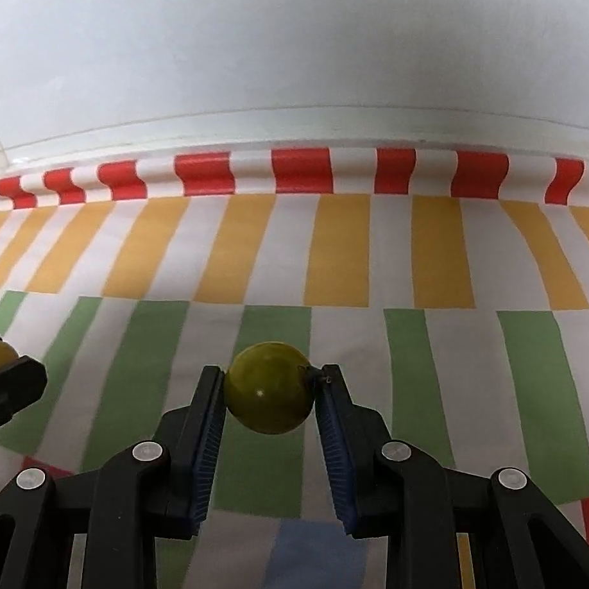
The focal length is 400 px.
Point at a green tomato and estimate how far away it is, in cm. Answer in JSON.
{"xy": [269, 397], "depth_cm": 10.7}
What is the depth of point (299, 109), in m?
0.276
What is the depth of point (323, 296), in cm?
22.6
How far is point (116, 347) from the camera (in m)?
0.216
